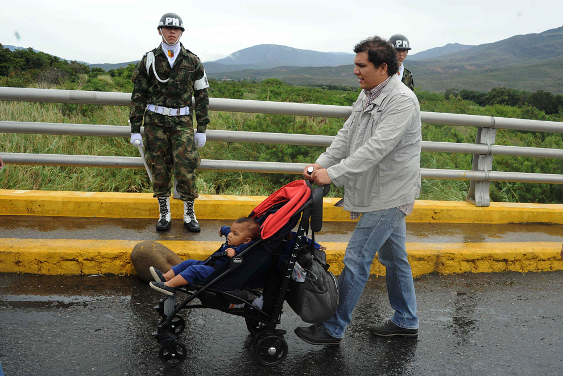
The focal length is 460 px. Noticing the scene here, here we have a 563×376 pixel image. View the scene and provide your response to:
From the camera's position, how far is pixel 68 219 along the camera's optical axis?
5020 mm

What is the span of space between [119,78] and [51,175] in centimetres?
1251

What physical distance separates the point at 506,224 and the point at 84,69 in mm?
21547

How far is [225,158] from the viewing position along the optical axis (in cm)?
717

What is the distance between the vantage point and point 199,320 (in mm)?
3414

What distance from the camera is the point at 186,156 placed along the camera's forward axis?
4738mm

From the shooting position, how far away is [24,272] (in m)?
3.96

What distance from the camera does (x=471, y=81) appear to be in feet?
244

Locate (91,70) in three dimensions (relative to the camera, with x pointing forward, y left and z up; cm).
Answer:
(2289, 935, 578)

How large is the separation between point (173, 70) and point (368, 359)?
10.6ft

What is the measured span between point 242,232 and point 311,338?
864 mm

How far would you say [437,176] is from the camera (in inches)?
217

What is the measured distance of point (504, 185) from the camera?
8211 millimetres

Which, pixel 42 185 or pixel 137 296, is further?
pixel 42 185

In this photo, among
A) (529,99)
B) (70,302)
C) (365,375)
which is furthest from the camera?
(529,99)

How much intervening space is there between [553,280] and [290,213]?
123 inches

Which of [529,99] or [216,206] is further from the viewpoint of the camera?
[529,99]

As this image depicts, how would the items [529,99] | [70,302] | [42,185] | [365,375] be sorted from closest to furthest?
[365,375], [70,302], [42,185], [529,99]

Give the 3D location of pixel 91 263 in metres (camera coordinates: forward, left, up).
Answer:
(4.00, 1.64, -0.65)

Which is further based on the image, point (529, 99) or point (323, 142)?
point (529, 99)

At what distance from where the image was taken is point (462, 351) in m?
3.17

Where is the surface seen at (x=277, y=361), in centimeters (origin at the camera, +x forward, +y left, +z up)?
(291, 3, -109)

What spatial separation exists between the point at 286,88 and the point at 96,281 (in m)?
14.5
